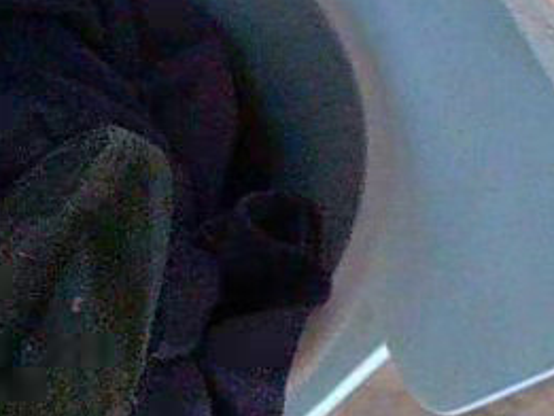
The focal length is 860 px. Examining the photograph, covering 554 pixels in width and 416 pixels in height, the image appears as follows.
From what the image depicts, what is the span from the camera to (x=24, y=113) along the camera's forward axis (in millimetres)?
373

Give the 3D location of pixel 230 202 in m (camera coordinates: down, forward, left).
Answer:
(-0.003, 0.430, 0.022)

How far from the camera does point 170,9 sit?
1.497ft

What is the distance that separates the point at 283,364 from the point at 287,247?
0.06 metres

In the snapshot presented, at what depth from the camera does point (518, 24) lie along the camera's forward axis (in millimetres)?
386

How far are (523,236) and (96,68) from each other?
8.51 inches

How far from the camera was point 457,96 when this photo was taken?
1.390 ft

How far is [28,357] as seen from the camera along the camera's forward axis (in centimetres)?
7.1

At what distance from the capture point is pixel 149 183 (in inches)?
3.76

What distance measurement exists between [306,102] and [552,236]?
149 mm

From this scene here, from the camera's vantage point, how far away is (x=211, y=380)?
11.30 inches

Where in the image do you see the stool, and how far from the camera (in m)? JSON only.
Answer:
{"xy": [448, 109], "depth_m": 0.431}

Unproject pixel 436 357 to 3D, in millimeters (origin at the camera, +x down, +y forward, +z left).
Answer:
(81, 466, -87)

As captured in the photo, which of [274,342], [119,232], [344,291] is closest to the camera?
[119,232]

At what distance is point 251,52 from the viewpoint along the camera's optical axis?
18.98 inches

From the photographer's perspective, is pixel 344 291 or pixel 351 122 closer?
pixel 344 291

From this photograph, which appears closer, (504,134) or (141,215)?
(141,215)

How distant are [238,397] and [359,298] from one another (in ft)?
0.27
